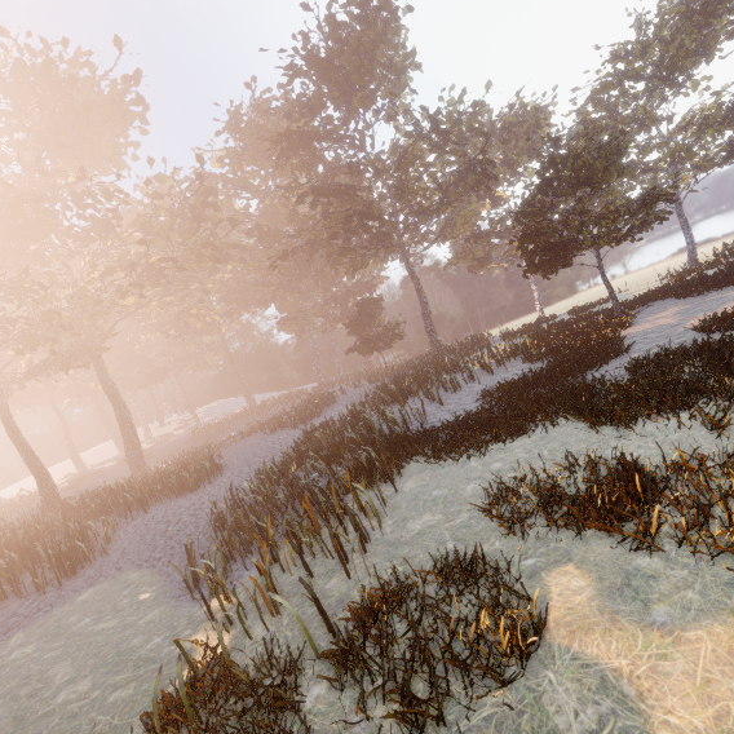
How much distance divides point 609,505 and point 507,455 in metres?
4.08

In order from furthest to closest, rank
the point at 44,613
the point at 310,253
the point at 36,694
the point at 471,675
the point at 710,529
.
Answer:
1. the point at 310,253
2. the point at 44,613
3. the point at 36,694
4. the point at 710,529
5. the point at 471,675

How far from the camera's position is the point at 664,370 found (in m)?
10.4

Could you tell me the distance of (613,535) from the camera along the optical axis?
540 centimetres

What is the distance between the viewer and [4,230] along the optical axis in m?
24.9

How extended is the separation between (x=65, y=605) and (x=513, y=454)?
46.8ft

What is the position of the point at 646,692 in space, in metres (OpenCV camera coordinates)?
(2.39, 2.78, 3.46)

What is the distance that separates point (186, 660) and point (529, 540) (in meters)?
5.59

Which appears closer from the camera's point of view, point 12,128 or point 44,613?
point 44,613

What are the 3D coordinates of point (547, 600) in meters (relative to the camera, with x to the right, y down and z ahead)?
(2.17, 2.80, 4.89)

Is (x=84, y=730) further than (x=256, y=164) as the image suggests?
No

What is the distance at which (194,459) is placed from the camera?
90.3 ft

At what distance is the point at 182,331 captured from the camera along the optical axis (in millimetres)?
51536

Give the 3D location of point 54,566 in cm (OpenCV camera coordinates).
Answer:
(-1126, 722, 1496)

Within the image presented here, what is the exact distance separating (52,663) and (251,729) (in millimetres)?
7617

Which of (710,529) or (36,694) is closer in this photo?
(710,529)

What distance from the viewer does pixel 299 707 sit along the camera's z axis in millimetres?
4543

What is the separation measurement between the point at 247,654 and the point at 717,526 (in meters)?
6.71

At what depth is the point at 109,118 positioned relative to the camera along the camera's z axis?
1338 inches

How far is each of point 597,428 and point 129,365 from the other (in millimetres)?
57922

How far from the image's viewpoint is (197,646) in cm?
684

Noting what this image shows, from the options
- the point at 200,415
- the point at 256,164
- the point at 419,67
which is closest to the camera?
the point at 419,67

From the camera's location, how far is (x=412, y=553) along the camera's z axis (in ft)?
23.4
